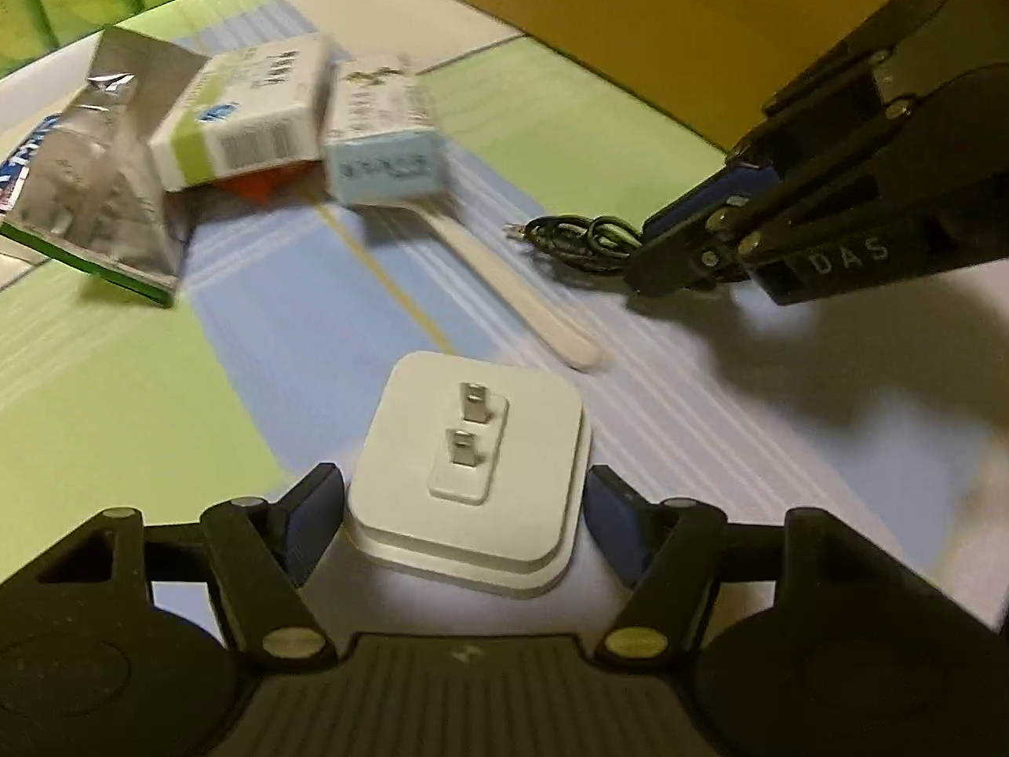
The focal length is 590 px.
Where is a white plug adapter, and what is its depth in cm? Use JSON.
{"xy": [470, 469], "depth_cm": 13.6}
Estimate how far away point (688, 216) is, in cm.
18.2
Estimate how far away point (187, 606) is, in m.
0.146
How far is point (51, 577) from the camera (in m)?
0.064
